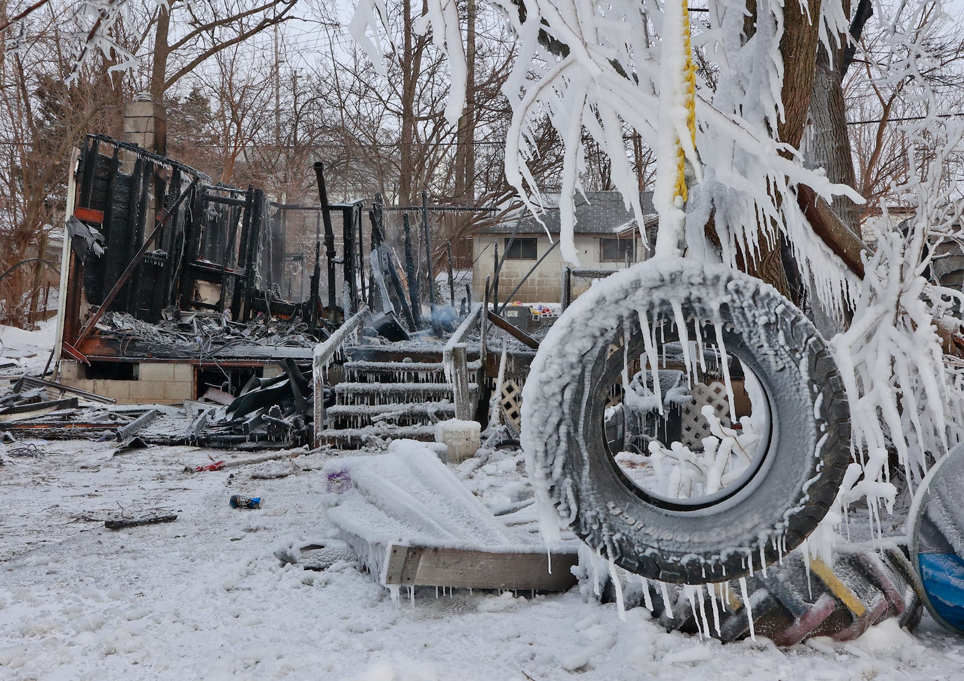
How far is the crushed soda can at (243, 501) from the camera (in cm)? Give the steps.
Endpoints: (229, 501), (260, 502)
Real size ≈ 24.2 cm
Size in pixels = √((260 - 229)² + (502 - 501)²) = 31 px
Focal length ≈ 640 px
Depth = focal length · real size / size in pixels = 640 · 24.2 / 31 = 499.6 cm
